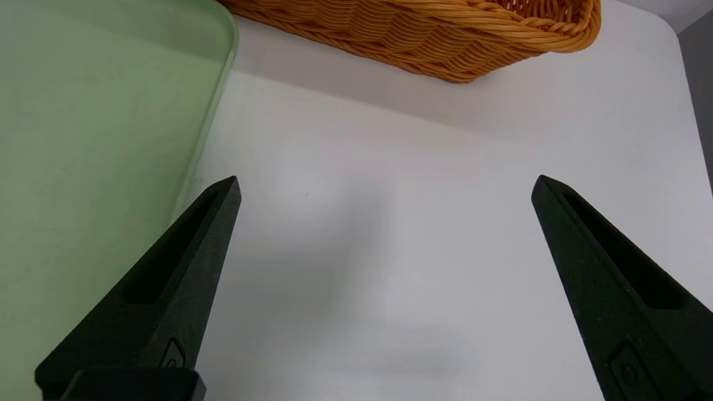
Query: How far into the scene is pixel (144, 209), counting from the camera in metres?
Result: 0.211
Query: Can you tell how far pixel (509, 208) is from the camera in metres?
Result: 0.270
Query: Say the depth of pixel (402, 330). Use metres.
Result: 0.222
